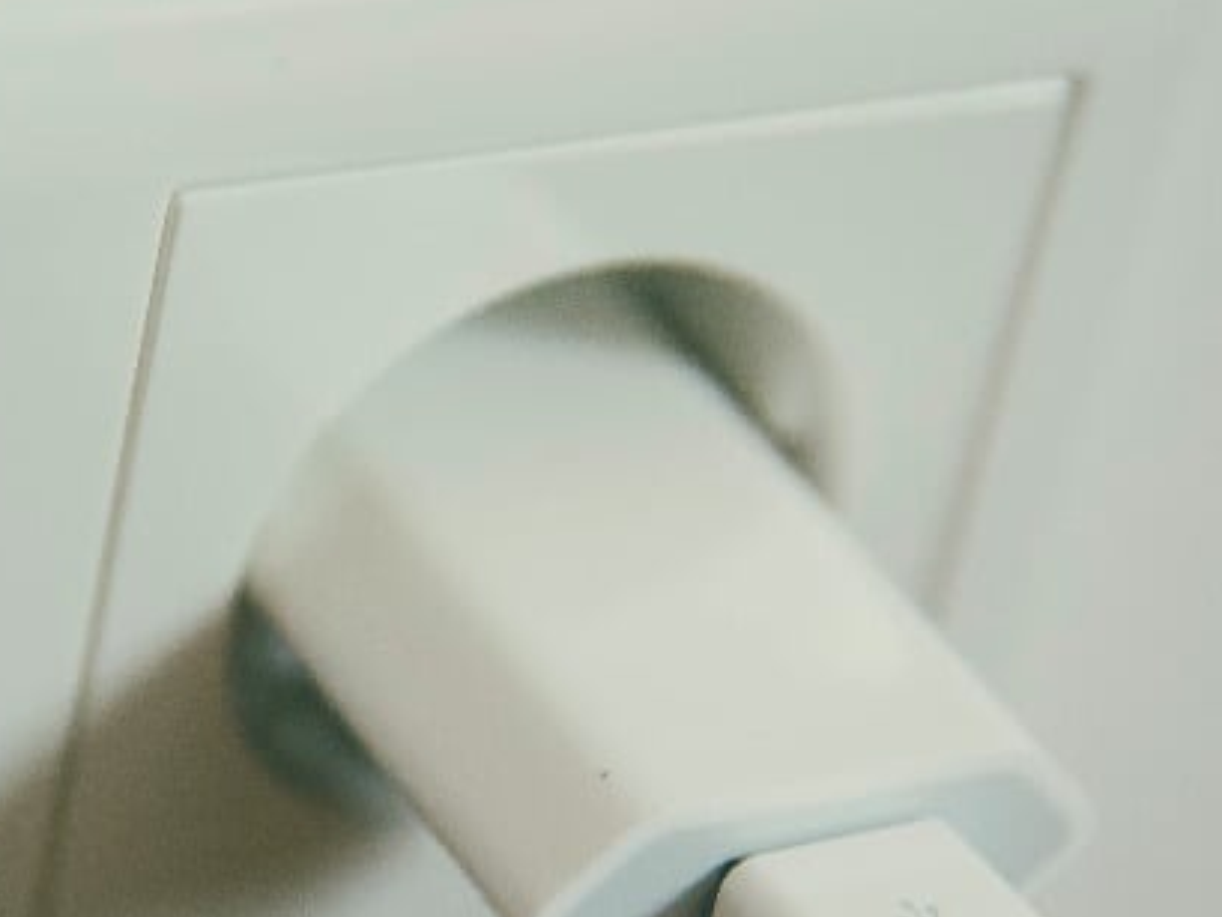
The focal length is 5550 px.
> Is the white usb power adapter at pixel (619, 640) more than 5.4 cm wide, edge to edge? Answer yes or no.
No.
